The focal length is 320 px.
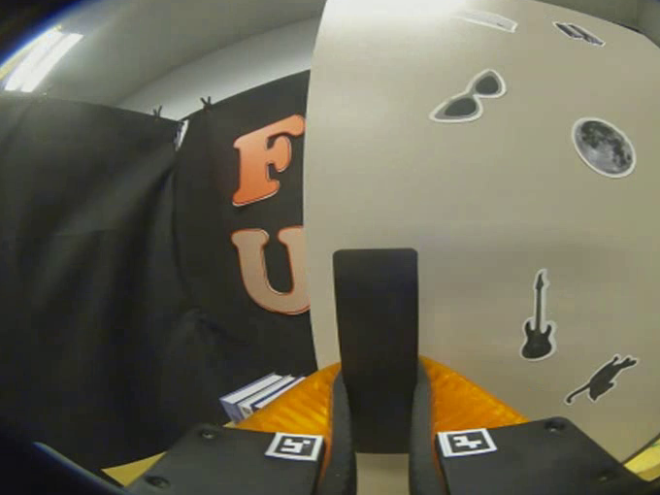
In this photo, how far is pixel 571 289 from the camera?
0.145m

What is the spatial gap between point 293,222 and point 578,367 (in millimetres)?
756

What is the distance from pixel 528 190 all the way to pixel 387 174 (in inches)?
3.20

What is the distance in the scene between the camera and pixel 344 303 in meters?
0.124

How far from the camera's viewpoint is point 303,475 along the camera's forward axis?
2.38 inches

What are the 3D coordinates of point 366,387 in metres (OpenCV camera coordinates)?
(0.014, 0.069, 0.124)

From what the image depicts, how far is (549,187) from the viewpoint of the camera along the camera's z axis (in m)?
0.146

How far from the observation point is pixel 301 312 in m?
0.825

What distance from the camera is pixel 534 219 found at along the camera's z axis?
0.494 feet

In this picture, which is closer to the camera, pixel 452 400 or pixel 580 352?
pixel 452 400

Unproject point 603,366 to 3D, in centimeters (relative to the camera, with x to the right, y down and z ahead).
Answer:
(17.6, 9.1, 13.7)

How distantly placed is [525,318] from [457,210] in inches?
3.30

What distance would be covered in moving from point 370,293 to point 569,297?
12.6 cm

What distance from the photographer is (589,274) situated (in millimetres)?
141

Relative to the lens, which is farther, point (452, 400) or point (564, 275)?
point (564, 275)

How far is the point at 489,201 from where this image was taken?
15.7 centimetres

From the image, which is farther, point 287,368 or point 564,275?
point 287,368
